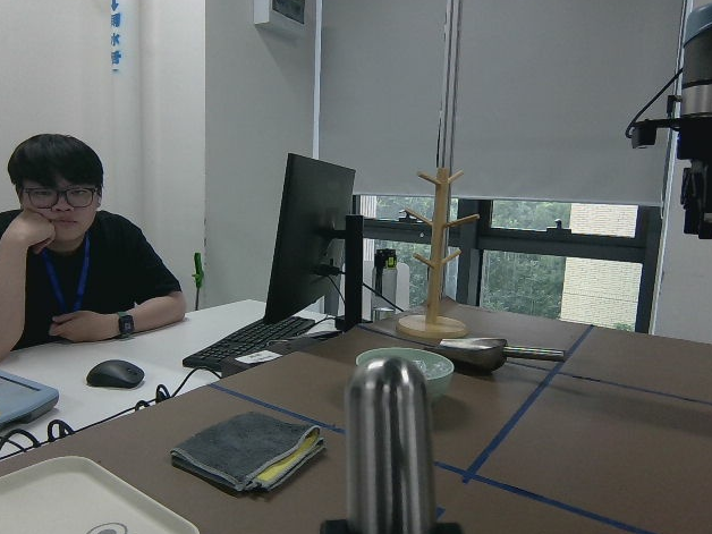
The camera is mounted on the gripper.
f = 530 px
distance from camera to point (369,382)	0.4 feet.
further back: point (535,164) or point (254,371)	Point (535,164).
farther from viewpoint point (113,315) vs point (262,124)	Point (262,124).
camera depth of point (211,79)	7.7 feet.
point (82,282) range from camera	4.4 feet.
